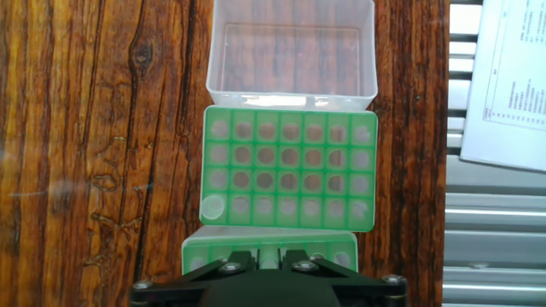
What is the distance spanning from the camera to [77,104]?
40.5cm

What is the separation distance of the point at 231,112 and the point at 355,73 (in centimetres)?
18.2

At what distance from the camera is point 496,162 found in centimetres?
40.3

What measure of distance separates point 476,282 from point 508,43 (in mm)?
252

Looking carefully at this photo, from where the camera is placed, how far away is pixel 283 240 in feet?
0.818

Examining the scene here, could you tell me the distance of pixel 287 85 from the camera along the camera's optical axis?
402 millimetres

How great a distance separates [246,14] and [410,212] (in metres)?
0.256

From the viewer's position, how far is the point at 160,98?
40.5 centimetres

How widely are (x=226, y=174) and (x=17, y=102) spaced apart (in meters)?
0.281

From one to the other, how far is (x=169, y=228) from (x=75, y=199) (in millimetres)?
103

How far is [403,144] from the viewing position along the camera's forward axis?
40.3 centimetres

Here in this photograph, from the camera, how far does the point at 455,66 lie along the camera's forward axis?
40.4 cm

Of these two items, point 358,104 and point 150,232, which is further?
point 150,232

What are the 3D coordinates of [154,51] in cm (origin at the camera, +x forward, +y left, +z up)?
(40.5, 12.6, 10.3)

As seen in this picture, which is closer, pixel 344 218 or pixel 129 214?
pixel 344 218

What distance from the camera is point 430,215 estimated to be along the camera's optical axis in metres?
0.403

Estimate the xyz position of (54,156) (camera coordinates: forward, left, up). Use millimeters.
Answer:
(405, 231, -7)

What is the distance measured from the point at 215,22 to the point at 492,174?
0.317 metres

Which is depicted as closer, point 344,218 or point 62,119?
point 344,218

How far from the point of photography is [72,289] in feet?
1.329

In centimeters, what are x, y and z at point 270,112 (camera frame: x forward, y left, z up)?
(26.9, 0.3, 2.6)
